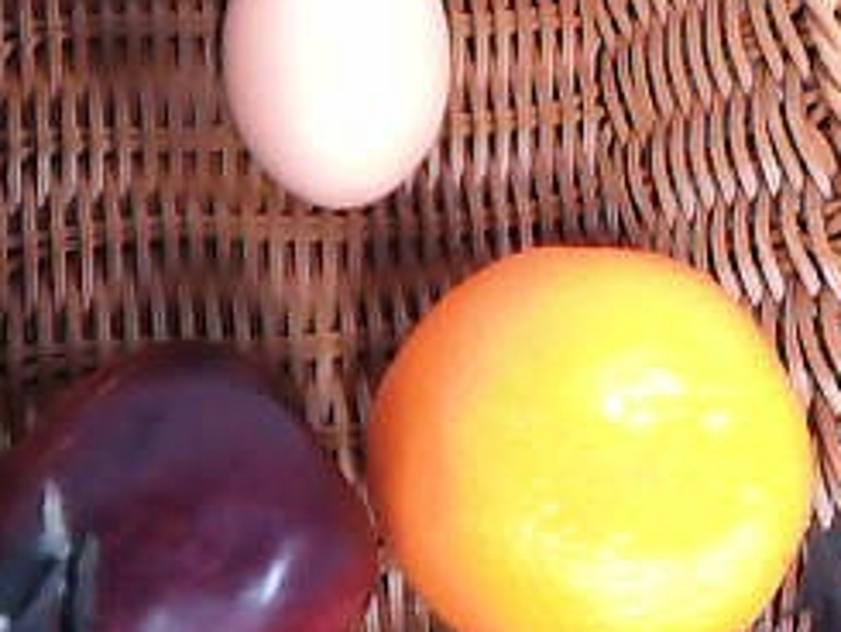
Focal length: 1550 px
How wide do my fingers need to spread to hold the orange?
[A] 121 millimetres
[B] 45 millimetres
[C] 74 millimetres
[C] 74 millimetres
